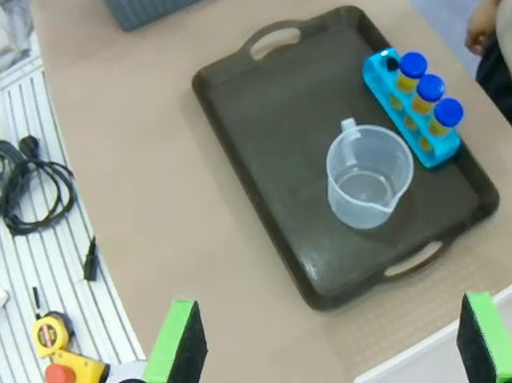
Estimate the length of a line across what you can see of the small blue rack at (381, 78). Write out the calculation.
Physical size ≈ 17.4 cm
Edge pixels: (374, 55), (447, 159)
Apparent size = √((447 − 374)² + (159 − 55)²) = 127 px
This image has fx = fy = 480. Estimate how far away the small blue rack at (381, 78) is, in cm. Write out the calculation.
Distance = focal length × physical size ÷ apparent size = 480 × 17.4 ÷ 127 = 65.8 cm
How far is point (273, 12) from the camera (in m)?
0.76
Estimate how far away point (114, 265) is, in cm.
59.8
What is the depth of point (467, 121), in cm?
67.8
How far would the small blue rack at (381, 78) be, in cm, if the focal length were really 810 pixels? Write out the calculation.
Distance = focal length × physical size ÷ apparent size = 810 × 17.4 ÷ 127 = 111.0 cm
